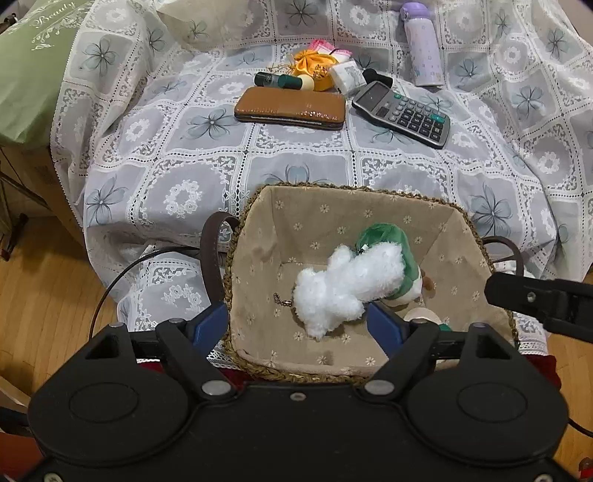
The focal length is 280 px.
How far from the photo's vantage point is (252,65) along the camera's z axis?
470mm

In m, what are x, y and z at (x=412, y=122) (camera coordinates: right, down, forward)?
(0.163, -0.171, 0.347)

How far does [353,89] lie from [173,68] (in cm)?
39.0

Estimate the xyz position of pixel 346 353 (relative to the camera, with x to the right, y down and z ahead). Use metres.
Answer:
(0.046, 0.107, 0.250)

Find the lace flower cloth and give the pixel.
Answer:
[185,167]

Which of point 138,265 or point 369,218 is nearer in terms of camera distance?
point 369,218

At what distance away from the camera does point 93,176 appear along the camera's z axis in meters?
0.307

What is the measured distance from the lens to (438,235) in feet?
0.969

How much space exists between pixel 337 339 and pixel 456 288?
13.7 centimetres

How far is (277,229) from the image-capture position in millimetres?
289

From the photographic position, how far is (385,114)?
1.171ft

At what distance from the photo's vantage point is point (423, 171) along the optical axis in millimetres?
292

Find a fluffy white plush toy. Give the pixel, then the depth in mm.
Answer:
(344, 285), 232 mm

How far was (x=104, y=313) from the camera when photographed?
0.753 m

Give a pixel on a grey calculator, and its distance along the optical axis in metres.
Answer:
(401, 112), 0.363 metres

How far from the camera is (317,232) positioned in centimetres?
29.6

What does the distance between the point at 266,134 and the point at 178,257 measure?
0.188 metres

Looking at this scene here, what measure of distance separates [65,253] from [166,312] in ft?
3.585

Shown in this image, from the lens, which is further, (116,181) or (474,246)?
(116,181)

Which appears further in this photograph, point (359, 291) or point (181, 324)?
point (359, 291)

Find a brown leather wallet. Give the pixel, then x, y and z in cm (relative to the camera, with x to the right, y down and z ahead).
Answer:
(291, 108), at (-1.0, -18.3, 34.6)
